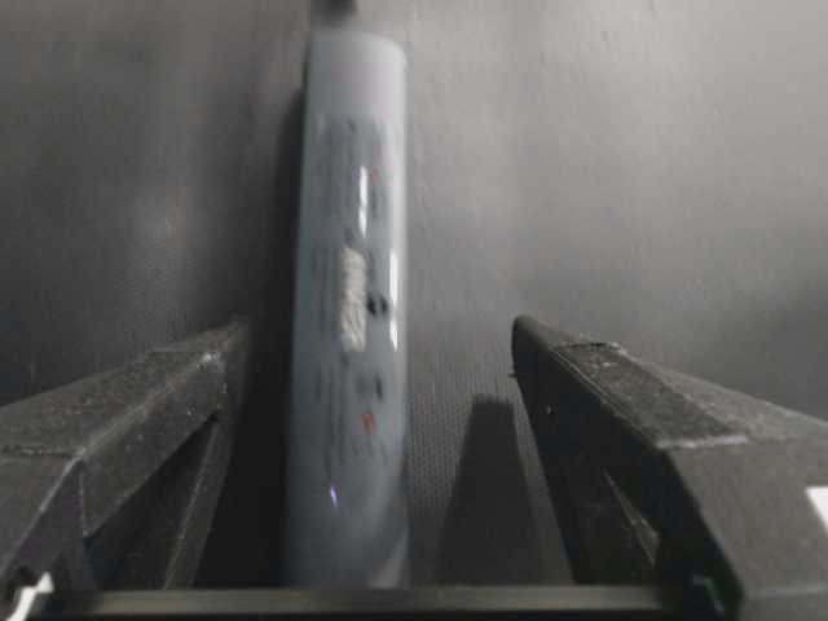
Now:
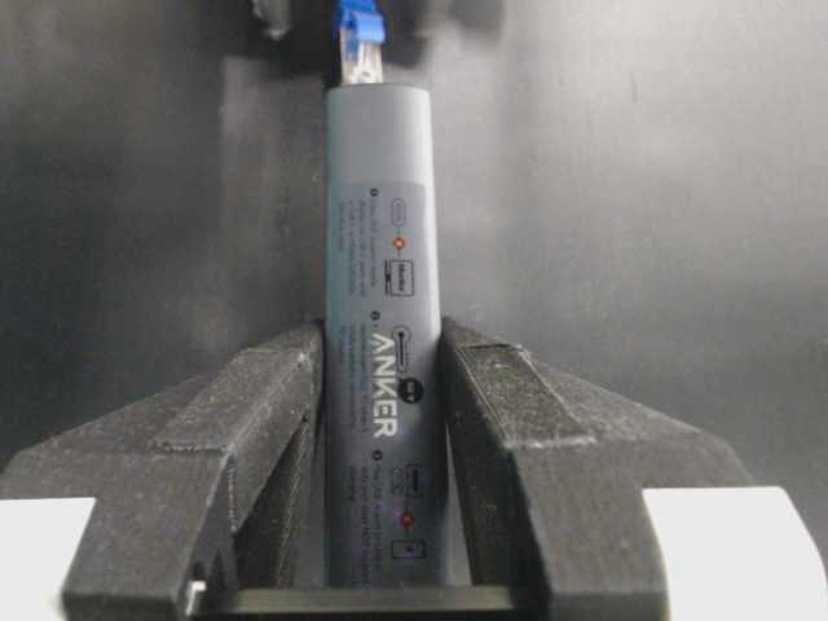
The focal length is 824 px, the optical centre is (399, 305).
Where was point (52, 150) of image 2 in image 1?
out of view
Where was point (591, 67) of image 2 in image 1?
out of view
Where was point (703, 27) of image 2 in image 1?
out of view
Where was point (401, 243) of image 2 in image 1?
moved
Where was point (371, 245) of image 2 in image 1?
moved
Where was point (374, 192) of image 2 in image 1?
moved
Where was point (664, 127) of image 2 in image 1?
out of view
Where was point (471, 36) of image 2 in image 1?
out of view
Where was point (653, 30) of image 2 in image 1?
out of view
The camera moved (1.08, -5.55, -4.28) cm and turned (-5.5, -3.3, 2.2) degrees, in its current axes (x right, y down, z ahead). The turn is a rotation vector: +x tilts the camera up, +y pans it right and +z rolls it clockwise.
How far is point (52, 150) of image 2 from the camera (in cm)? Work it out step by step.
In image 1: out of view, so can't triangulate
Estimated depth ≈ 19.9 cm
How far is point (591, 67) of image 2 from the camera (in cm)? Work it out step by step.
In image 1: out of view, so can't triangulate
Estimated depth ≈ 23.4 cm
